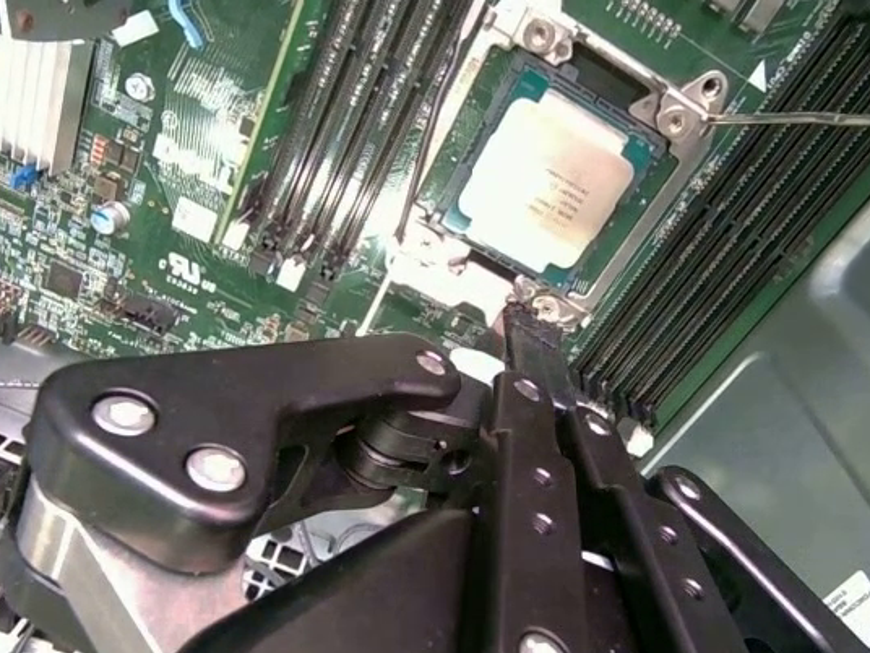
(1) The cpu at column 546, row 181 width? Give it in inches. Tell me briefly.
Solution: About 1.7 inches across.
